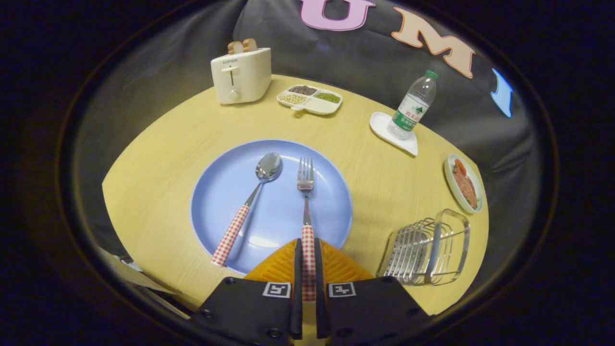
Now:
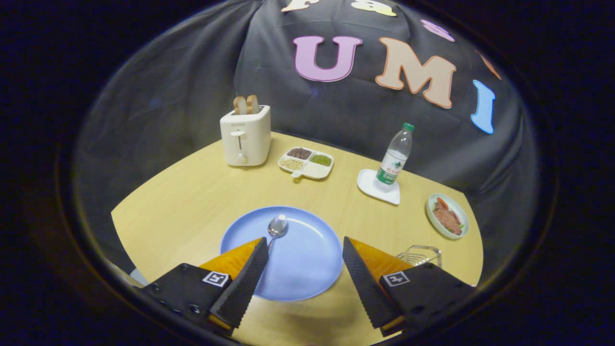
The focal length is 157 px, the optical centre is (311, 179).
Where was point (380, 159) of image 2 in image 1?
[396, 106]
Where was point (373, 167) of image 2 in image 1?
[387, 112]
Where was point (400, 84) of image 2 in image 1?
[419, 43]
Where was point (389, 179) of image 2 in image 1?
[407, 125]
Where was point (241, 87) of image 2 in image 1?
[240, 37]
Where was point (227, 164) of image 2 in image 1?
[218, 104]
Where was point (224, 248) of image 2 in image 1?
[201, 191]
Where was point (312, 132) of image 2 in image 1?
[318, 75]
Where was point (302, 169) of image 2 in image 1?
[305, 103]
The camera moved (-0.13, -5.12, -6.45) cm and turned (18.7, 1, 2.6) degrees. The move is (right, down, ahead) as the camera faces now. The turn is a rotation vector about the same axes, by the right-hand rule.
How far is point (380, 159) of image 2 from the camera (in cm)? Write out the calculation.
Same point in image 1: (396, 106)
Lens distortion: too large to triangulate
Estimated depth ≈ 65.9 cm
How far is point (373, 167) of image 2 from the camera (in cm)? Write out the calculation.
Same point in image 1: (387, 112)
Lens distortion: too large to triangulate
Estimated depth ≈ 54.8 cm
